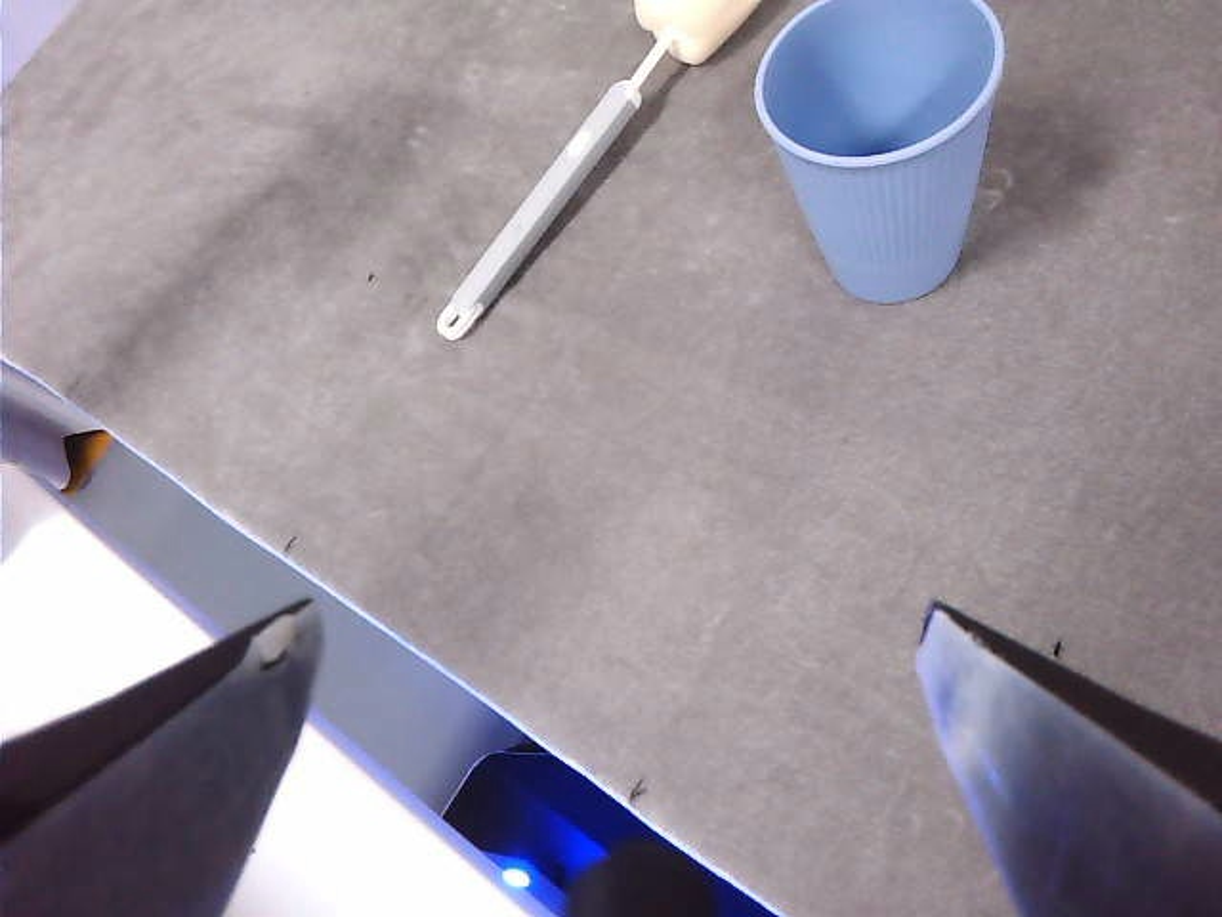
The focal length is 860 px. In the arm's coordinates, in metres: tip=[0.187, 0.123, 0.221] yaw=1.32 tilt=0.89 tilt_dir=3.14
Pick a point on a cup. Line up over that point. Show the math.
Cup: at (875, 90)
Going straight down, the gripper lands at: (788, 789)
Gap right in the picture ~ 0.062 m
Gap up in the picture ~ 0.235 m
Picture right, in the arm's axes = (cos(yaw), sin(yaw)) = (cos(1.32), sin(1.32)) = (0.248, 0.969)
Picture up, in the arm's axes = (-sin(yaw), cos(yaw)) = (-0.969, 0.248)
Move = gap right * picture right + gap up * picture up = 0.062 * (0.248, 0.969) + 0.235 * (-0.969, 0.248) = (-0.212, 0.118) m
Goal = tip + move = (0.187, 0.123) + (-0.212, 0.118) = (-0.025, 0.241) m
Distance to move = sqrt((-0.212)**2 + 0.118**2) = 0.243 m
Lined up before moving (within 0.02 m)? 0.243 >= 0.02, so no
